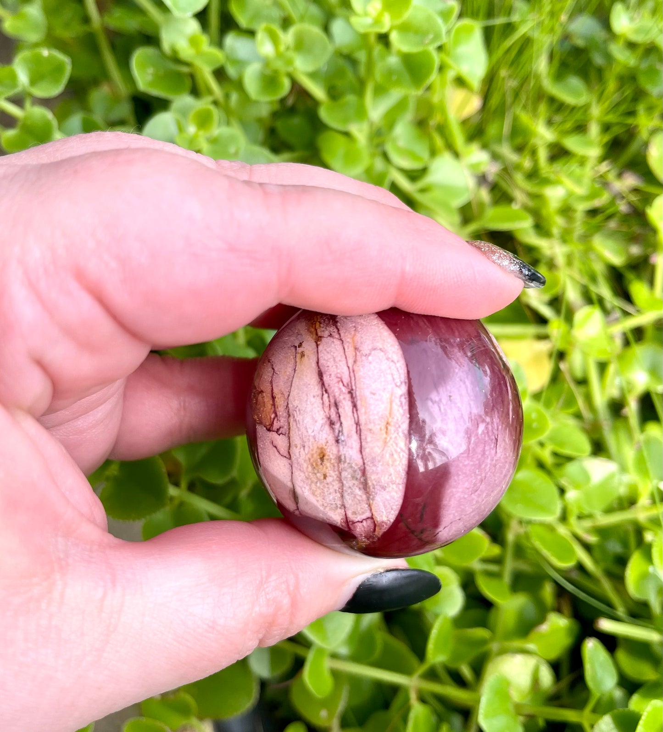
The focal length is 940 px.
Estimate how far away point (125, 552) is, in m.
0.137
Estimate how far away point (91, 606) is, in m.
0.132
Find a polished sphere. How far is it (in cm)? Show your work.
Location: (383, 428)
Opposite edges: (247, 413), (520, 444)
Size in the image = sqrt((520 - 247)^2 + (444 - 413)^2) = 275 px
True size: about 4.2 cm
Depth = focal length * true size / size in the image = 940 * 4.2 / 275 = 14.4 cm
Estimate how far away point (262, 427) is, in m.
0.149
